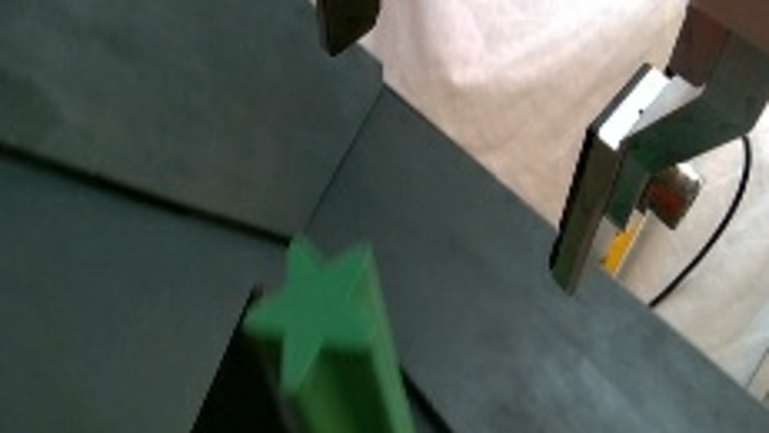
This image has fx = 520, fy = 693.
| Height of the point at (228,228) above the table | 0 cm |
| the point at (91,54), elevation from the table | 6 cm |
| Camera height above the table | 15 cm |
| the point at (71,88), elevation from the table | 4 cm |
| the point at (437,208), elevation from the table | 10 cm |
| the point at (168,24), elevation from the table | 9 cm |
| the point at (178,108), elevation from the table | 5 cm |
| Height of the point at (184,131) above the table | 4 cm |
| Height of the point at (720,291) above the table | 20 cm |
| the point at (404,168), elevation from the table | 10 cm |
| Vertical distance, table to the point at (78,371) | 0 cm |
